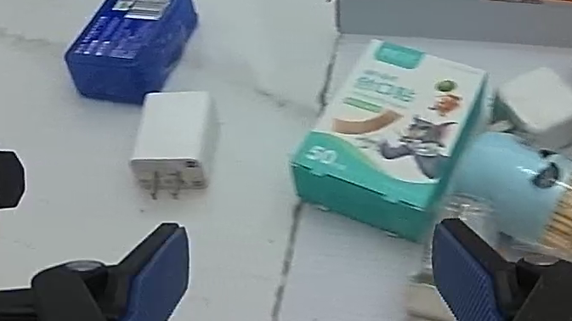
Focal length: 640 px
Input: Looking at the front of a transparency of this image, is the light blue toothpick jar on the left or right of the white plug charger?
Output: right
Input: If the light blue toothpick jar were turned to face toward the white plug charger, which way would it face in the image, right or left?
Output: left
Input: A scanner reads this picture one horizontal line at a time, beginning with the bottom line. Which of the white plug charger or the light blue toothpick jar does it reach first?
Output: the light blue toothpick jar
